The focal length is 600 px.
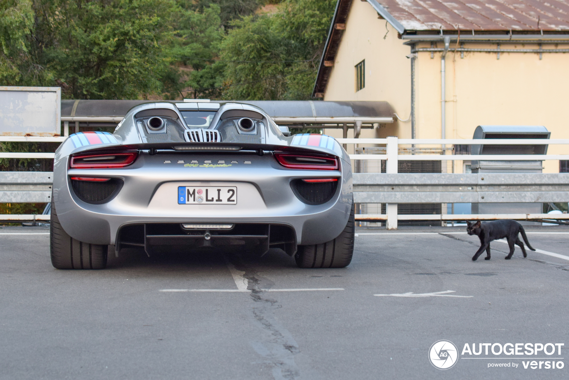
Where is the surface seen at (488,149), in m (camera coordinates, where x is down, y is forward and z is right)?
(-0.70, 10.45, 3.56)

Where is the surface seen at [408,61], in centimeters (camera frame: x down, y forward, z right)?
(-393, 1825, 380)

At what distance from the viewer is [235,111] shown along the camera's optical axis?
16.1 ft

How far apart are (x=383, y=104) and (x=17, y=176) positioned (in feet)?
47.8

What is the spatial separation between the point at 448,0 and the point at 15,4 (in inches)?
600

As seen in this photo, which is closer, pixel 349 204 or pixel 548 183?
pixel 349 204

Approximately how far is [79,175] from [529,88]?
16.8 m

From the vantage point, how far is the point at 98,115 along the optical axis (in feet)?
61.0

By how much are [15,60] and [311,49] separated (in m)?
23.7

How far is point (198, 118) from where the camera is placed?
5047 mm

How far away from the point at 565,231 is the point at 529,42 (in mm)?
11614

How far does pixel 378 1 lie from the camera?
19922mm

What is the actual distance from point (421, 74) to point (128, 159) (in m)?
14.8

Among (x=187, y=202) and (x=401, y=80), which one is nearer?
(x=187, y=202)

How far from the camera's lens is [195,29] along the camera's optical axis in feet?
220

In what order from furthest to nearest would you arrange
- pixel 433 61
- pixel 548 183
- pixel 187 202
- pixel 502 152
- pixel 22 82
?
1. pixel 22 82
2. pixel 433 61
3. pixel 502 152
4. pixel 548 183
5. pixel 187 202

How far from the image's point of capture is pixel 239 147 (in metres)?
4.11

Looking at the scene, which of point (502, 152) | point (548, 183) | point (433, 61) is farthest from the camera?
point (433, 61)

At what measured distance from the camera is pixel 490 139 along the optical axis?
8.81 meters

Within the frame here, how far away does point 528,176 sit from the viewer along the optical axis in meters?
8.26

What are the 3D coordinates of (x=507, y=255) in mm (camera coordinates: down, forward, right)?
(637, 5809, 2165)

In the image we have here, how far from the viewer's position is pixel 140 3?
86.7 ft

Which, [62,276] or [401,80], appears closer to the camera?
[62,276]
